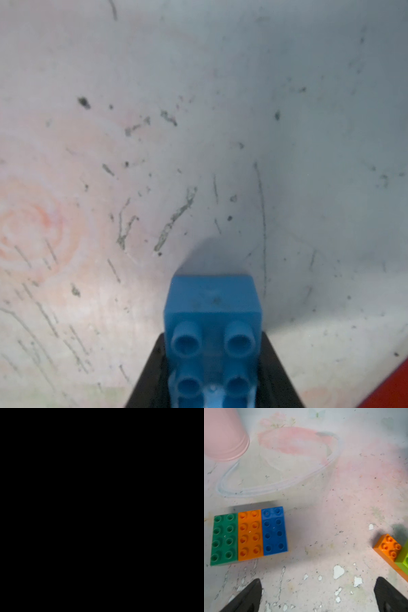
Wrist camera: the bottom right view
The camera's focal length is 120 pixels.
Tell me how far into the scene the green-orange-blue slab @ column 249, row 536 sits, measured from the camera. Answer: 17.6 cm
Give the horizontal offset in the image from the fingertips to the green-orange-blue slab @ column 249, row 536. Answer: Left: 9.7 cm
